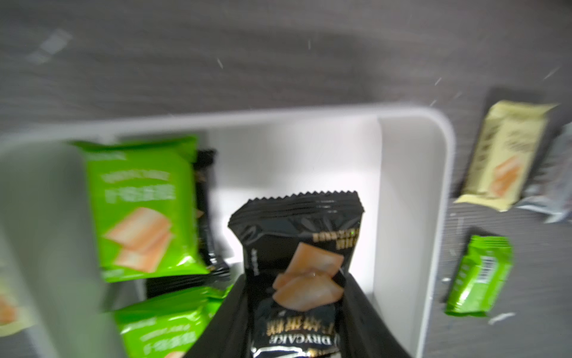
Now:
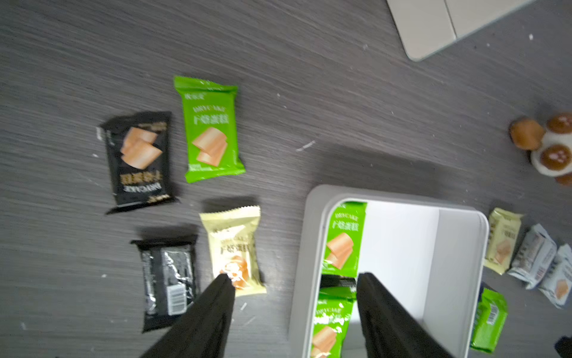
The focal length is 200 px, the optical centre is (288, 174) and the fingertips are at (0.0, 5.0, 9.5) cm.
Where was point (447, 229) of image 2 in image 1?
[395, 155]
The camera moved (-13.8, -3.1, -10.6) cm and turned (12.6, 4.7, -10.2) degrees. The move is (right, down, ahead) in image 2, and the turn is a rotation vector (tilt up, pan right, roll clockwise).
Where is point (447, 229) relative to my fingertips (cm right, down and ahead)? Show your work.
Same point in image 1: (395, 155)
Lens distortion: small
Without the rotation = (395, 155) rotated by (-12.6, -4.7, 10.2) degrees = (374, 216)
Shift in x = 374 - 447 = -73 px
Pixels from centre = 374 - 288 = 86 px
Depth = (focal length * move right - pixels from centre * move ahead) / shift = (200 * (-13.8) - 86 * (-10.6)) / (-73) = (-2760 - (-911.6)) / (-73) = -1848.4 / (-73) = 25.3 cm
Right of the camera ~ 20.2 cm
Down from the camera ~ 6.6 cm
From the fingertips = (right, down, depth) - fingertips = (20.2, 6.6, 25.3) - (0.0, 5.0, 9.5) = (20.2, 1.6, 15.8) cm
Would the fingertips close on that exact spot? no
